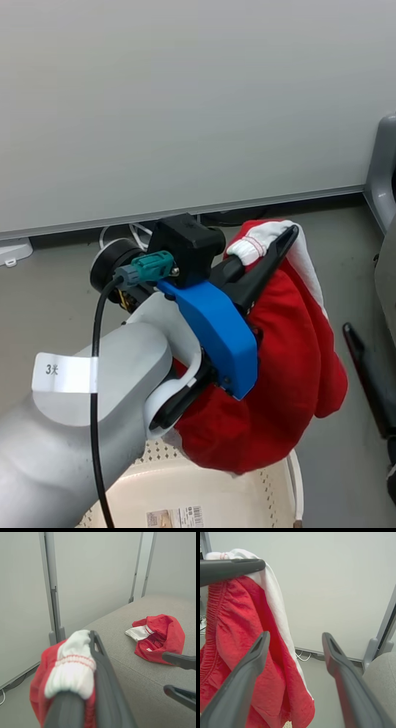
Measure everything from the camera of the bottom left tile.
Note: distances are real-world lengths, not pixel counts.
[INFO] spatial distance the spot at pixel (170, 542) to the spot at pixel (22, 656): 57.4 inches
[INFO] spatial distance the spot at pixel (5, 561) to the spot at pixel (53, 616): 14.2 inches
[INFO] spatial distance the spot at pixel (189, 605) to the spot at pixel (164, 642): 27.7 inches
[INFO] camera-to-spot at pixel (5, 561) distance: 19.1 inches
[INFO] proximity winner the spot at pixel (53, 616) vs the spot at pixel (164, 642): The spot at pixel (164, 642)
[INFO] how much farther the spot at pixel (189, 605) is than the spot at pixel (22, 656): 9.5 inches
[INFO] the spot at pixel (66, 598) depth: 31.7 inches
